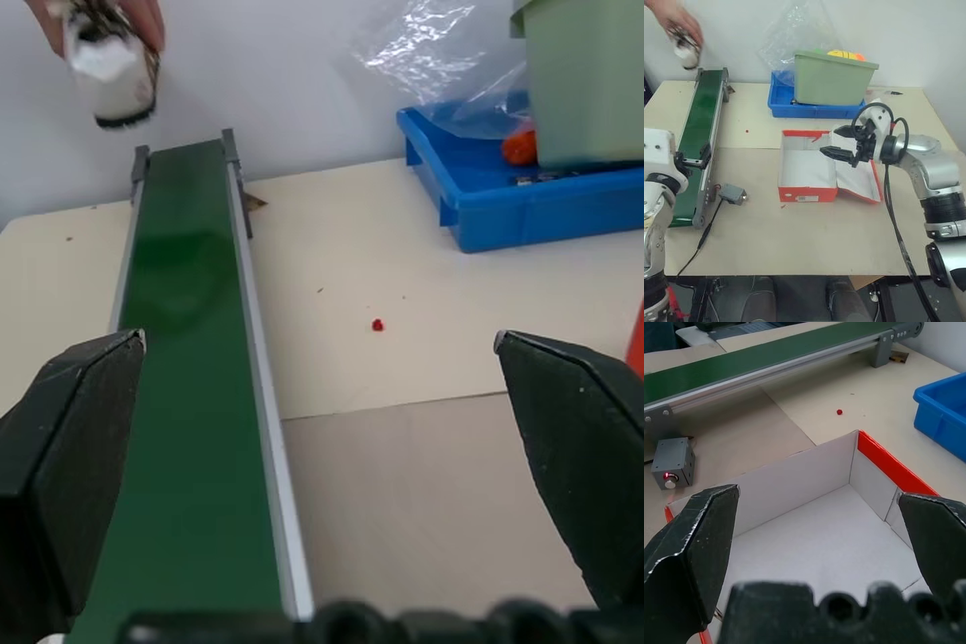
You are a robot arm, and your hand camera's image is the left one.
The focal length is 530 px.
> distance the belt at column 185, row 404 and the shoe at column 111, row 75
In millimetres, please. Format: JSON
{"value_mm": 243}
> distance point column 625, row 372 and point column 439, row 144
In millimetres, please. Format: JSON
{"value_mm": 548}
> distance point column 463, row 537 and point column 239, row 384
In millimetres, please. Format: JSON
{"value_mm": 134}
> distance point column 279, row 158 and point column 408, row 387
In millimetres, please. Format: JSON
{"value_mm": 381}
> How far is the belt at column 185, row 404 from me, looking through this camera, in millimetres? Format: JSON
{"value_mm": 262}
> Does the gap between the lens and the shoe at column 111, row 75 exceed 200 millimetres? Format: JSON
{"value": true}
